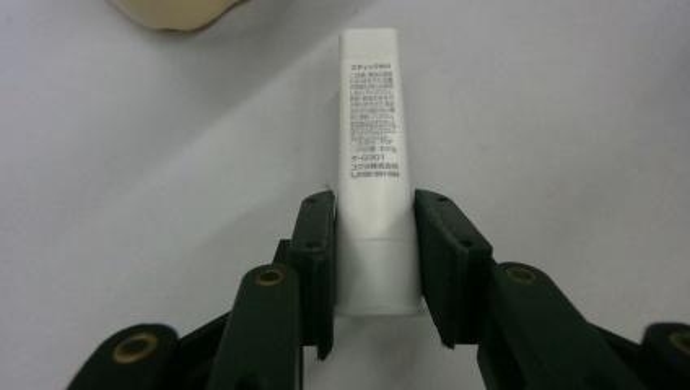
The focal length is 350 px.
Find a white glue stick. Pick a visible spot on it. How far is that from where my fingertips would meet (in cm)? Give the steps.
Where the fingertips would meet: at (374, 218), depth ≈ 11.4 cm
White glue stick: at (376, 259), depth ≈ 8.0 cm
Ahead = object depth - fingertip depth = 8.0 - 11.4 = -3.4 cm
Right of the fingertips ≈ -0.2 cm
Down from the fingertips ≈ 0.7 cm
Total distance = √(ahead² + right² + down²) = √((-3.4)² + (-0.2)² + 0.7²) = 3.5 cm
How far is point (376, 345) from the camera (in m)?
0.111
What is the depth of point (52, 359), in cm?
10.3
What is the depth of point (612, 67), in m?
0.151
